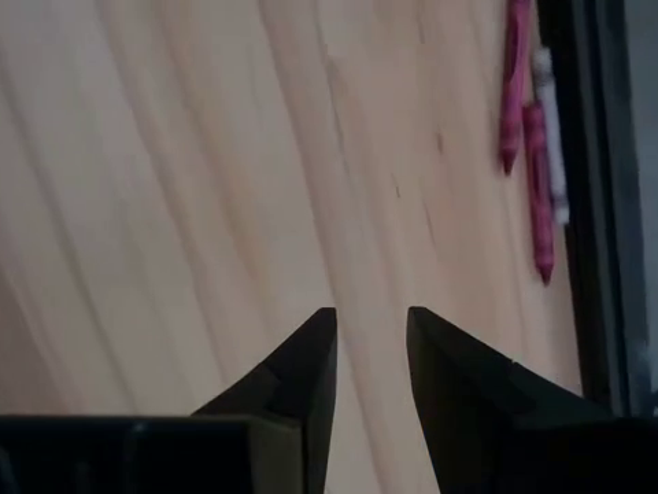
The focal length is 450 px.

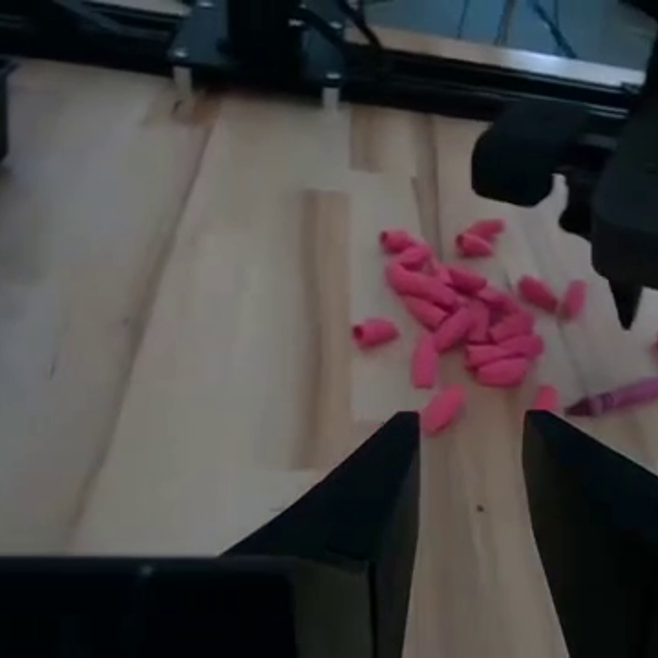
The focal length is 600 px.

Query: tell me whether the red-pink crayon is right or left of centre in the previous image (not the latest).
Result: Right
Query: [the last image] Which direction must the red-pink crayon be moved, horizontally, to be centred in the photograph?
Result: Left
